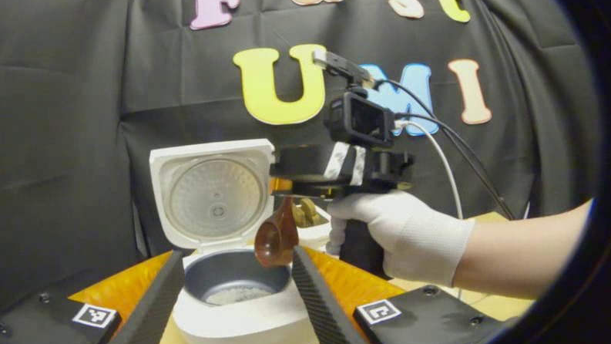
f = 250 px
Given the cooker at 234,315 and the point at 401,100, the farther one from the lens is the point at 401,100.
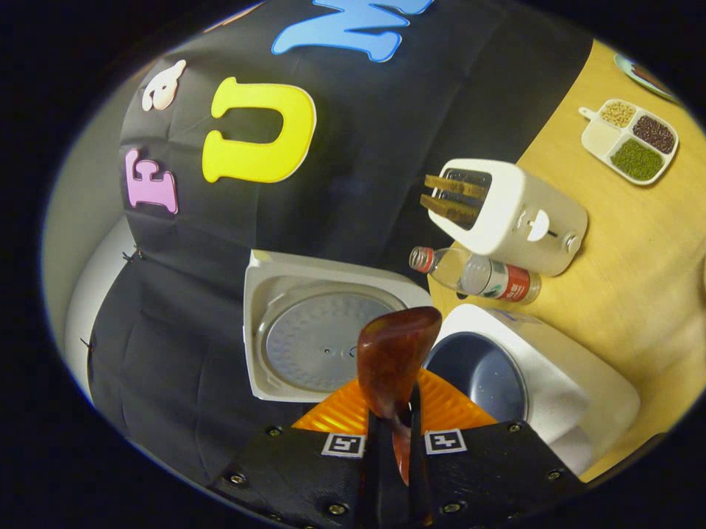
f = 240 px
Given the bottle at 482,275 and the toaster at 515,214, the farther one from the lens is the bottle.
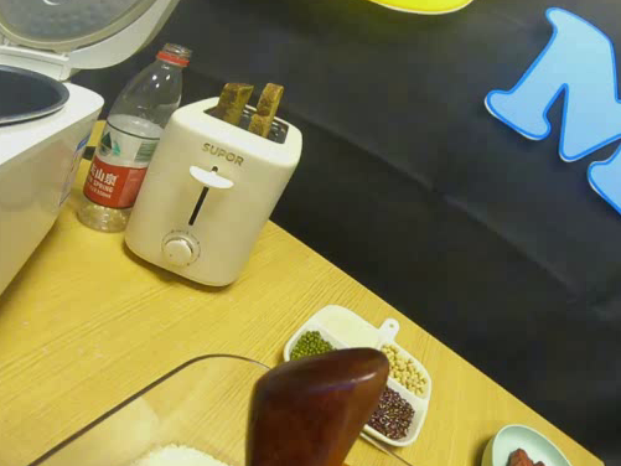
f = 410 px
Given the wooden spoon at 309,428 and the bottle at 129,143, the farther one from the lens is the bottle.
